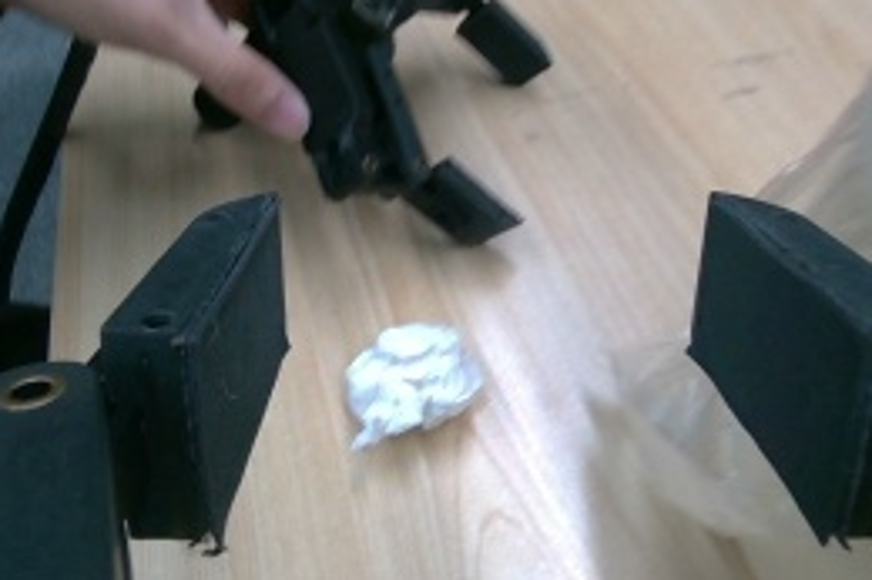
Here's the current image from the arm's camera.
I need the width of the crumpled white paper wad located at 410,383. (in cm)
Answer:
Around 4 cm, I'd say.
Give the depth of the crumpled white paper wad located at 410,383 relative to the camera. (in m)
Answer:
0.22 m, roughly.
